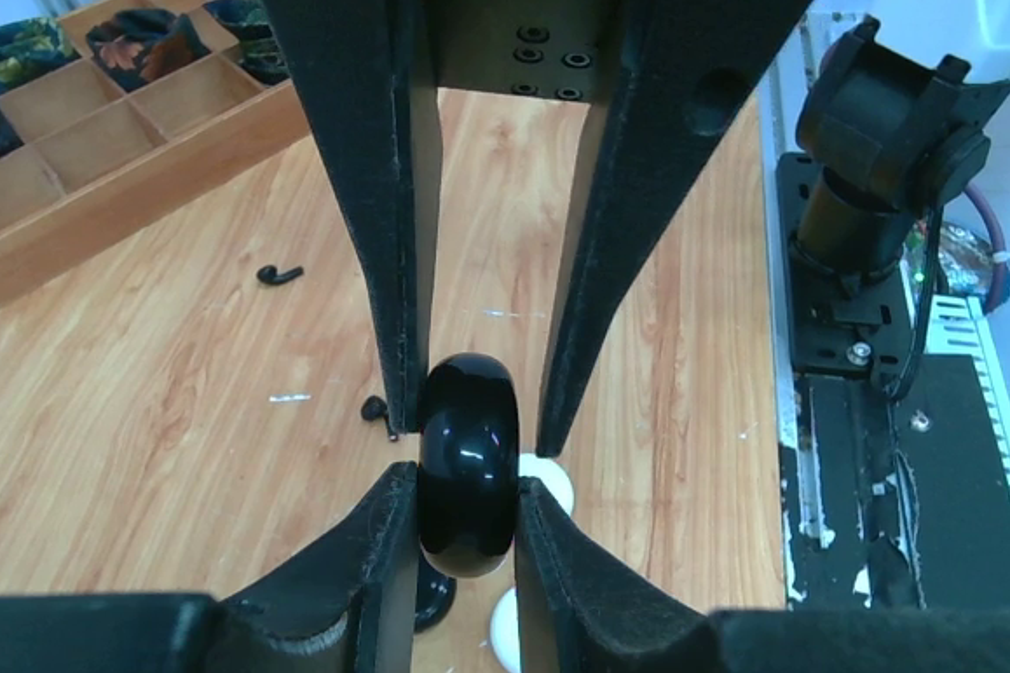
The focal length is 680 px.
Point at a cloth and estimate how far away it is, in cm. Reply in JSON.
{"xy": [142, 44], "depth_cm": 54.3}
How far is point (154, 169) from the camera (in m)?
0.506
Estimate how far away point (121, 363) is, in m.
0.456
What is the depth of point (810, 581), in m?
0.344
